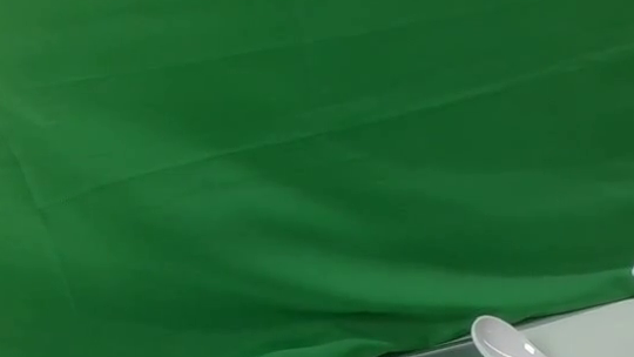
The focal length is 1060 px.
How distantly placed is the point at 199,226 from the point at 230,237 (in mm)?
22

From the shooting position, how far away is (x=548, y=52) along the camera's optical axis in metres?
0.70

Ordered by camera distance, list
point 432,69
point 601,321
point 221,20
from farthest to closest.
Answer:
point 601,321 → point 432,69 → point 221,20

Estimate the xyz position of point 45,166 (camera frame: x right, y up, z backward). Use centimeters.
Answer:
(-15.5, 0.7, -61.1)

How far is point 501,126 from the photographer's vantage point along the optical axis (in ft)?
2.30

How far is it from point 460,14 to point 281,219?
0.17 metres

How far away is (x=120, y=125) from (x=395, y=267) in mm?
205

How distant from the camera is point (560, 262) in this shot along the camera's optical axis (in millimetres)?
748

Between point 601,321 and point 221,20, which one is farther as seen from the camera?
point 601,321

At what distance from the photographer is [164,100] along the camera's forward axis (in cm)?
62.4

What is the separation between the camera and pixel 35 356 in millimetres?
635

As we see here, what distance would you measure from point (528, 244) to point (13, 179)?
0.35m

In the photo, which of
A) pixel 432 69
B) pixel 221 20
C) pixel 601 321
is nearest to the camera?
pixel 221 20

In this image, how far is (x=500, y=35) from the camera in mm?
683

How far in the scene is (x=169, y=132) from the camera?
0.63 meters

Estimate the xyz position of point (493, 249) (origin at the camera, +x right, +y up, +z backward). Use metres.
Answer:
(0.122, -0.049, -0.726)

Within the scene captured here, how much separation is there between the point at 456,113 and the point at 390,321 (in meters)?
0.14

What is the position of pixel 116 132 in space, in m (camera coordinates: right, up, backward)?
(-0.115, 0.026, -0.620)

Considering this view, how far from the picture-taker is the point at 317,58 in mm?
647

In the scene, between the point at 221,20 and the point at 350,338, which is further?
the point at 350,338

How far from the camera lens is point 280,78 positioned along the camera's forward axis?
25.33 inches
